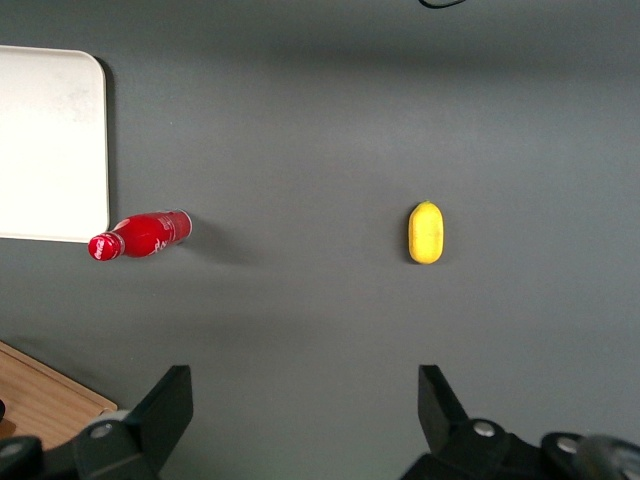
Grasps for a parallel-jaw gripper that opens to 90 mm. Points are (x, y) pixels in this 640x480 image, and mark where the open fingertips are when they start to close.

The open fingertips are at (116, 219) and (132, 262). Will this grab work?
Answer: Yes

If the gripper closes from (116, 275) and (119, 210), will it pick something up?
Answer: Yes

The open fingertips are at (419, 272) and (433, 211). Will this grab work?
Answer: No

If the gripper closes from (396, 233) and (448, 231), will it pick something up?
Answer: Yes

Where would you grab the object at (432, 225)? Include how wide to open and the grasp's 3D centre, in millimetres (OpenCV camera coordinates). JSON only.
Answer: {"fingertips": [[399, 232], [445, 231]], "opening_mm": 65, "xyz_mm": [139, -12, 550]}

